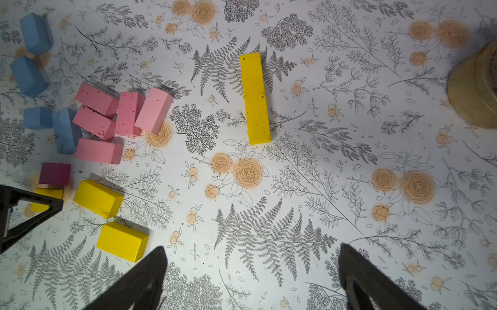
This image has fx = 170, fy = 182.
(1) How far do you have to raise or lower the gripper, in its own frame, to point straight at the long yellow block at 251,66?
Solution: The up/down move of the end effector in its own frame that lines it up with the long yellow block at 251,66 is 8.4 cm up.
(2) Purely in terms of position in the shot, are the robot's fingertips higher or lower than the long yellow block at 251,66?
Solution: In the shot, the robot's fingertips appear lower than the long yellow block at 251,66.
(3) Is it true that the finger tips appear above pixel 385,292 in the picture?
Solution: Yes.
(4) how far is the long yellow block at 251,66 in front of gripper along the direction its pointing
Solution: The forward offset of the long yellow block at 251,66 from the gripper's fingertips along the tool axis is 21.3 cm.
